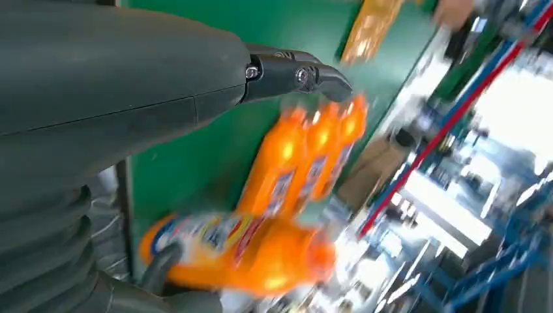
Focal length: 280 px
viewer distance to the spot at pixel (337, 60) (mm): 449
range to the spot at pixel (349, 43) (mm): 438
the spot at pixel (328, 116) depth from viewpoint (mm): 503
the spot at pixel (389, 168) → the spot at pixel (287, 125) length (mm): 680
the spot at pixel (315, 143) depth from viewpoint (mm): 494
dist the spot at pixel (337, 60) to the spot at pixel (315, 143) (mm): 141
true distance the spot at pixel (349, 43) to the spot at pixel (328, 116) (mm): 126
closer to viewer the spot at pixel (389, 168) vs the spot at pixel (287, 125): spot at pixel (287, 125)
